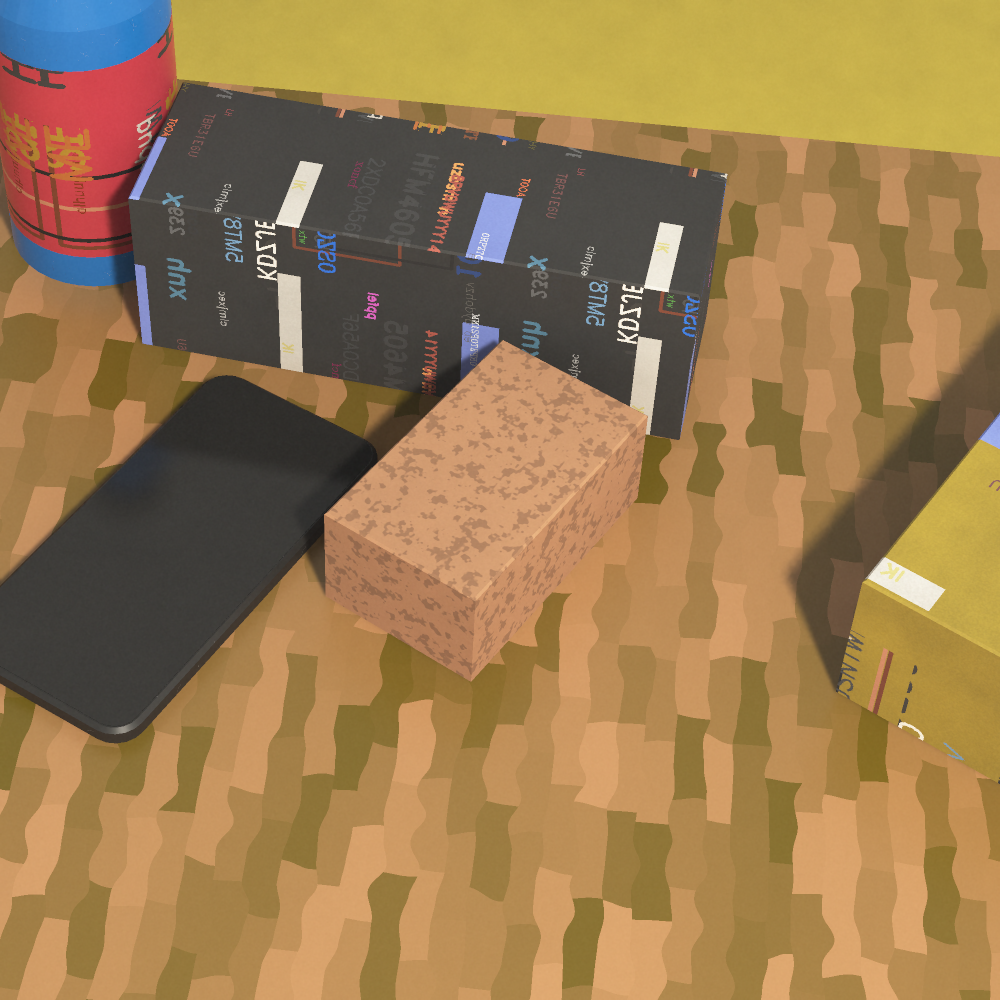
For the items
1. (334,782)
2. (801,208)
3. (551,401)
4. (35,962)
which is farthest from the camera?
(801,208)

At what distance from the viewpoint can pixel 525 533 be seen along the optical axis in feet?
2.582

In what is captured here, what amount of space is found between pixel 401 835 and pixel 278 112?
0.909 feet

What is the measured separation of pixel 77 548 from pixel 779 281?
295 millimetres

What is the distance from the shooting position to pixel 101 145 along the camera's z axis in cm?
86.7

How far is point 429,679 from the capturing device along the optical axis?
0.801 meters

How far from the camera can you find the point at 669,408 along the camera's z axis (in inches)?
34.08

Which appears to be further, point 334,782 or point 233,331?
point 233,331

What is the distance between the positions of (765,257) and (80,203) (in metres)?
0.265

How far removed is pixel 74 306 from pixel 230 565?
0.149 meters

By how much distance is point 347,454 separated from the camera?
0.855 m

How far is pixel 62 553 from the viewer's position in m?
0.820

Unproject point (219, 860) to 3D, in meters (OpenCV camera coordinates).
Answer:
(-0.087, 0.112, 0.751)

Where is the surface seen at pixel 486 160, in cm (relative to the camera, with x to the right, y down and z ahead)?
(-0.5, -12.2, 86.4)

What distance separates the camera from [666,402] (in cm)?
86.4

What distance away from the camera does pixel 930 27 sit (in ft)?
7.889

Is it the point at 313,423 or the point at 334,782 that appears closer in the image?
the point at 334,782
